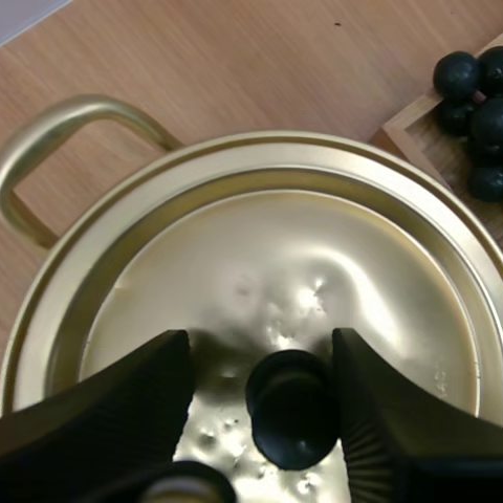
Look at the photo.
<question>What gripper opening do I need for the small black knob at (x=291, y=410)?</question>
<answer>approximately 0.9 inches</answer>
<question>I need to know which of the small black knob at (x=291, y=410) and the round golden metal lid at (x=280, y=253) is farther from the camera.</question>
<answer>the round golden metal lid</answer>
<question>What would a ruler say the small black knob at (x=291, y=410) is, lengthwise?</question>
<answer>approximately 1.3 inches</answer>
